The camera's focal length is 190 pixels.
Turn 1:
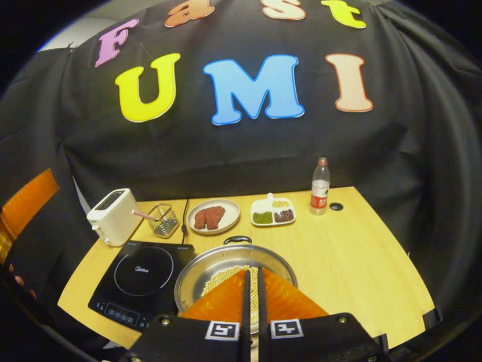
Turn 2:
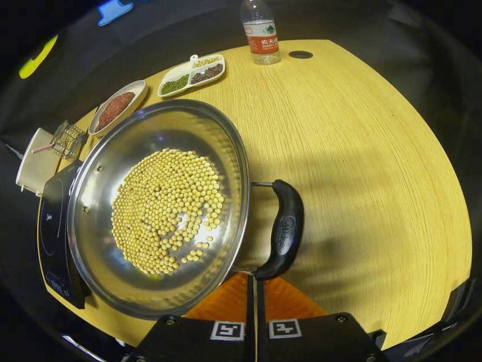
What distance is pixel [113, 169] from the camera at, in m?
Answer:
The distance between the lens and pixel [113, 169] is 0.245 meters.
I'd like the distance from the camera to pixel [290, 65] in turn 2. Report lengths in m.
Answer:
The camera depth at pixel [290, 65] in turn 2 is 0.302 meters.
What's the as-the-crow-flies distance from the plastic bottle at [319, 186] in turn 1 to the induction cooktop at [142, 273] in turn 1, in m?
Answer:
The actual distance between the plastic bottle at [319, 186] in turn 1 and the induction cooktop at [142, 273] in turn 1 is close to 0.629 meters.
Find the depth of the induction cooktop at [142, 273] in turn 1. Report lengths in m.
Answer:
The induction cooktop at [142, 273] in turn 1 lies at roughly 0.399 meters from the camera.
